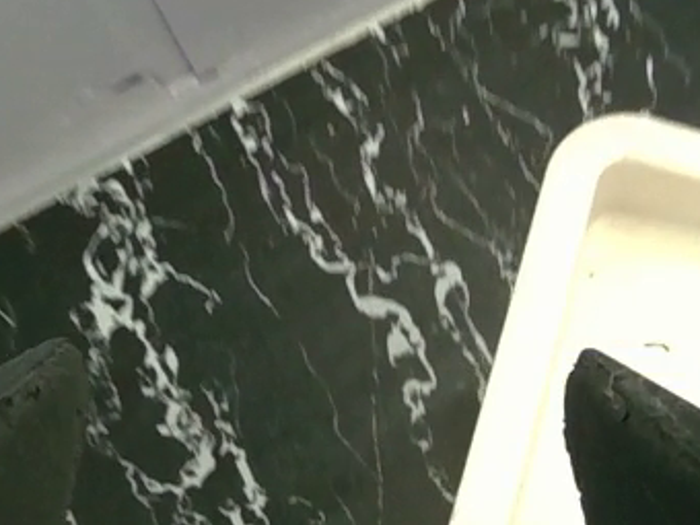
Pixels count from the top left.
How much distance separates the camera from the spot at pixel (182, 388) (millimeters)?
approx. 535 mm
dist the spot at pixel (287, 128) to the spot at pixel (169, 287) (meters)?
approx. 0.128 m
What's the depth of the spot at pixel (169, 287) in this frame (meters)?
approx. 0.558 m
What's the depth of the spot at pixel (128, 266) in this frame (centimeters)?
approx. 56.6 cm
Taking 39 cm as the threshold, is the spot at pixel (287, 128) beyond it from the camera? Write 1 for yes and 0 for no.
1
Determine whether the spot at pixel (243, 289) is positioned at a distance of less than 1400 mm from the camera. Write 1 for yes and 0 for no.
1
